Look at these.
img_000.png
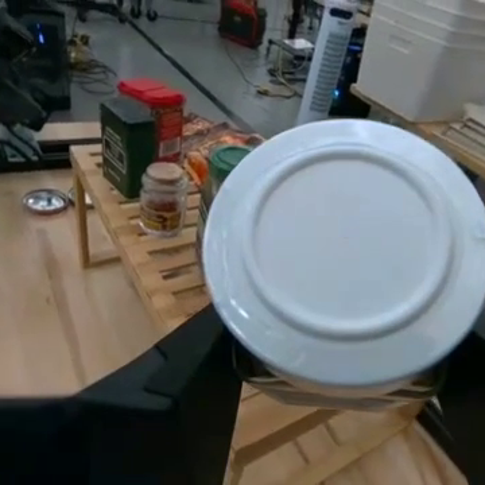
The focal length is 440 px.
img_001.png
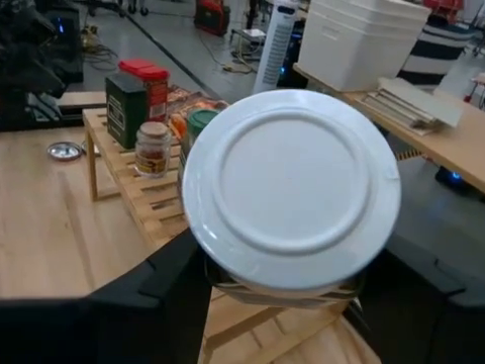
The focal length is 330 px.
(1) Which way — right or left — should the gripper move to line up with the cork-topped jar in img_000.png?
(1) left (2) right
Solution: 1
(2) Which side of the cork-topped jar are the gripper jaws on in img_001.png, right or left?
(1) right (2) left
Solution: 1
